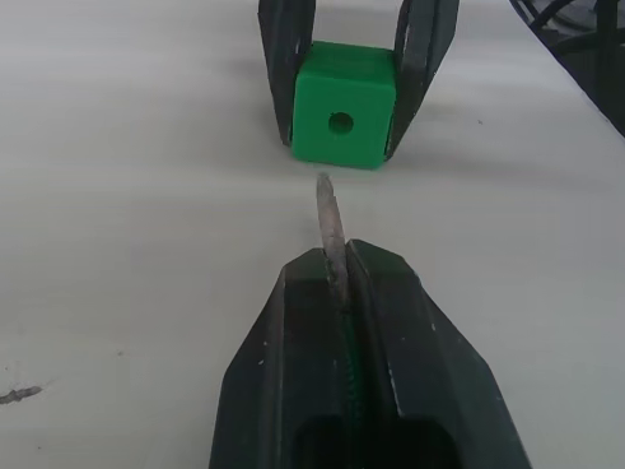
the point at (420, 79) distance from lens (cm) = 14.7
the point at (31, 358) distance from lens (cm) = 10.3
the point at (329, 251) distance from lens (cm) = 9.8
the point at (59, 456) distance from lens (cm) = 8.9
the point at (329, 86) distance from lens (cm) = 14.3
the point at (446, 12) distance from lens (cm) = 14.2
